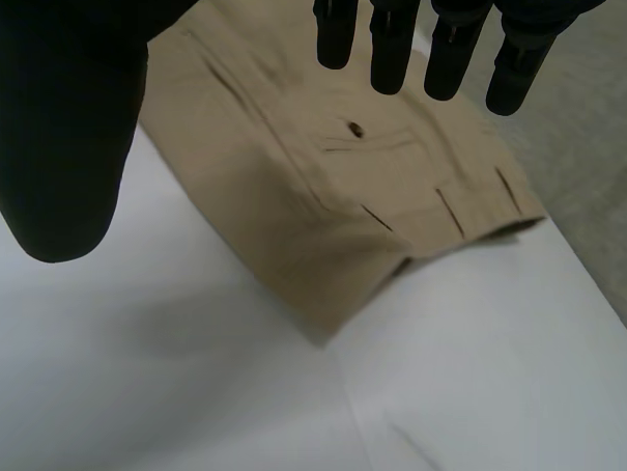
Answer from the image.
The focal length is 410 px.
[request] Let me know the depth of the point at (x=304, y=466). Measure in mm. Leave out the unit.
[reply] 174
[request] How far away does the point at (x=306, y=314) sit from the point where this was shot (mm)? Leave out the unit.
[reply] 216
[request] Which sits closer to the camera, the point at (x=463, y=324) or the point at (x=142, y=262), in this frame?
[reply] point at (x=142, y=262)
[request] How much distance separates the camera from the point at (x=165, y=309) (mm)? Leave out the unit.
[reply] 177
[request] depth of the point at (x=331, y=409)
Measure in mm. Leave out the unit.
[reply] 198
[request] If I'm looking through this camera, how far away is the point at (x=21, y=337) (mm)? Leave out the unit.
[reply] 145
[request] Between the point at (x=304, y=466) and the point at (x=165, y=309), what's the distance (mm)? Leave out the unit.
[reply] 90
